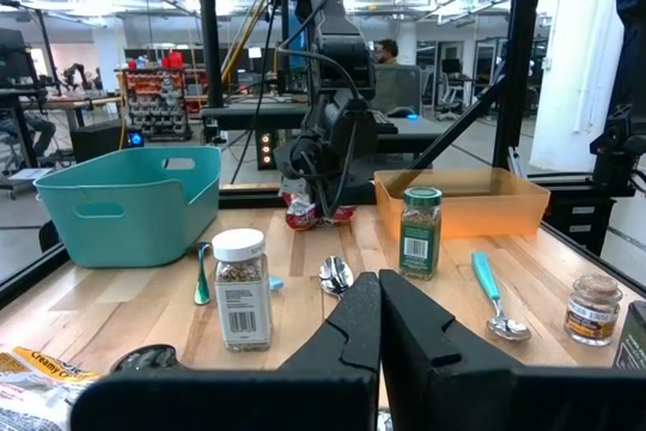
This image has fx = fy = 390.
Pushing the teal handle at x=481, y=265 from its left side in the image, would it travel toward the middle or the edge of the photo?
the edge
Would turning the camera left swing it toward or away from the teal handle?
away from
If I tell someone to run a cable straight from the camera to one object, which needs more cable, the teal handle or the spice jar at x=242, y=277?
the teal handle
